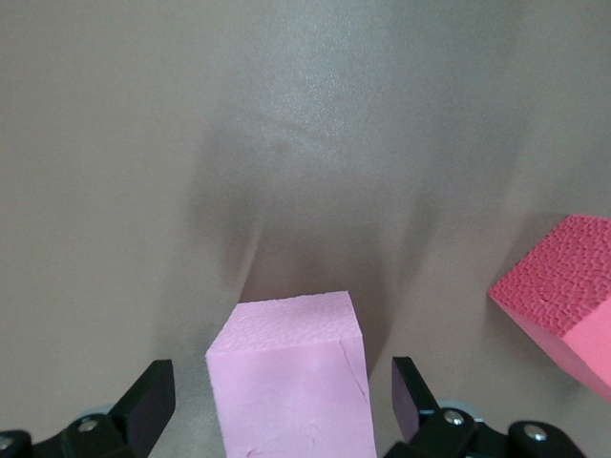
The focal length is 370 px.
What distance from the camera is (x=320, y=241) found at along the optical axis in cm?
19.4

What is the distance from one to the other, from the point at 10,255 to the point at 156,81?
12.2cm

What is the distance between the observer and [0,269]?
0.646 feet

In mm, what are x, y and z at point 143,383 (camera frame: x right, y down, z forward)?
(-57, 53, 128)

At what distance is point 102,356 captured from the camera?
8.00 inches

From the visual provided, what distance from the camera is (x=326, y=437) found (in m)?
0.145

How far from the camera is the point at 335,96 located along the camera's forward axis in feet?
0.604

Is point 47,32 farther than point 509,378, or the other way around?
point 509,378

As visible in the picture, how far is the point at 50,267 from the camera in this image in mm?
197

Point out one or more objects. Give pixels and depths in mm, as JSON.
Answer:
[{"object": "red block", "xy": [563, 297], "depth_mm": 155}, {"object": "pink block", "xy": [288, 377], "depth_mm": 142}]

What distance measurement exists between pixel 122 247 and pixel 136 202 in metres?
0.025

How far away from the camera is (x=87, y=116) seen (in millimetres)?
186

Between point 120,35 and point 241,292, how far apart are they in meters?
0.142

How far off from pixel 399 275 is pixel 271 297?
6.9 cm

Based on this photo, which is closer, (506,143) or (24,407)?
(506,143)

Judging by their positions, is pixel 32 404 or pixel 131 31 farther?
pixel 32 404

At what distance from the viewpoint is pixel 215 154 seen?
0.617ft

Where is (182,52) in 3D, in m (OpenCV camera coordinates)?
(-0.062, -0.089, 0.182)
